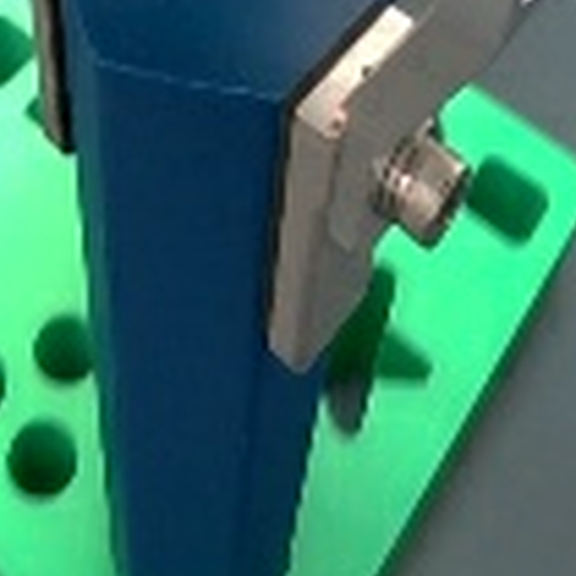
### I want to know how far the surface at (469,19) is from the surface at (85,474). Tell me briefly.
Looks like 18.0 cm.

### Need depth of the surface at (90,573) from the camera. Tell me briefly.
That's 23.8 cm.

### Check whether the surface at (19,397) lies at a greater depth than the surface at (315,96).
Yes

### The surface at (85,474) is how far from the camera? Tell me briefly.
25.2 cm from the camera.

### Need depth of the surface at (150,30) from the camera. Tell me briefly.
About 12.3 cm from the camera.

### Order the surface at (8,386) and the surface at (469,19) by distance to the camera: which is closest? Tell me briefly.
It looks like the surface at (469,19) is nearer.

